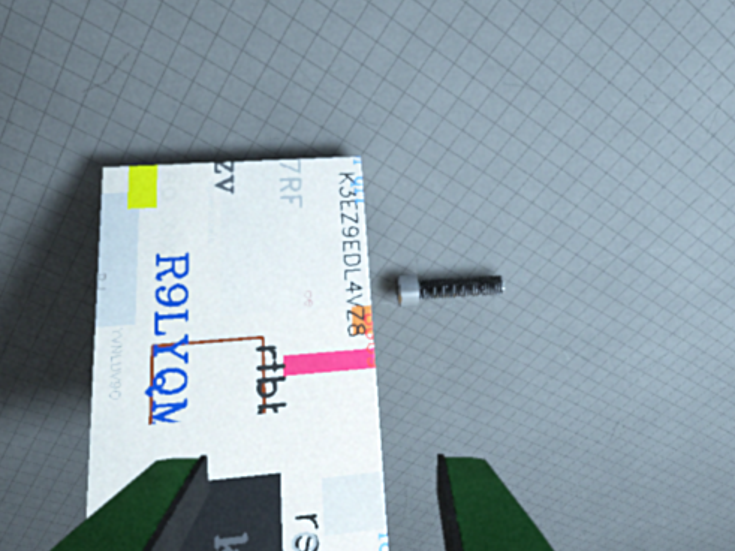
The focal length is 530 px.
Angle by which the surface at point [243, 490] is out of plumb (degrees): 45
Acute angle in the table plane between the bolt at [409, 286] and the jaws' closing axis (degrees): 0
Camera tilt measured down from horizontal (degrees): 54
